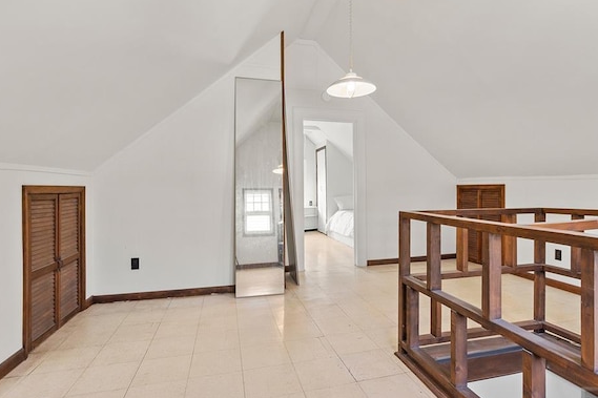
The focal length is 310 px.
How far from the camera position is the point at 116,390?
183cm

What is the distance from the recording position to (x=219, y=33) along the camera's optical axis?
247 centimetres

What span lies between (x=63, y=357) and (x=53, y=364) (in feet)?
0.30

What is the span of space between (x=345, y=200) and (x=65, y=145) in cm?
562

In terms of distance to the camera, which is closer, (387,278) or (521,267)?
(521,267)

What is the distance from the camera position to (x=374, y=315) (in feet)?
9.08

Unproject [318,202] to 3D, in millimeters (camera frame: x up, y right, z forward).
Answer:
(-82, 543, 8079)

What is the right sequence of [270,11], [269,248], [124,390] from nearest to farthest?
1. [124,390]
2. [270,11]
3. [269,248]

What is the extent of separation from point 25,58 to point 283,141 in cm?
235

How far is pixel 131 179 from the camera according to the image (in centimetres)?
322

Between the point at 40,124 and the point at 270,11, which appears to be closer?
the point at 40,124

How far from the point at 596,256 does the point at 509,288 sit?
2.91m

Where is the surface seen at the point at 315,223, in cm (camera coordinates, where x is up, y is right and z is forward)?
(-64, 47, 822)

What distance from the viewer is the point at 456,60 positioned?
113 inches

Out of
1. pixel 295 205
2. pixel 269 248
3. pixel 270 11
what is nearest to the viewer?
pixel 270 11

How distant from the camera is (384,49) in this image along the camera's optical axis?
11.3ft

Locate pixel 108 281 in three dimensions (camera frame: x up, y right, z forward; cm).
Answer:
(-84, -192, 322)

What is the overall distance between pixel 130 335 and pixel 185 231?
1120 mm

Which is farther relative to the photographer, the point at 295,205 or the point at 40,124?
the point at 295,205

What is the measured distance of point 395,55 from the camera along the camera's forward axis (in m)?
3.38

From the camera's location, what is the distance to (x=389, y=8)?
297cm

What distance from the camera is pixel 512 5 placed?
6.99ft

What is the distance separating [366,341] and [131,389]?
1.53 m
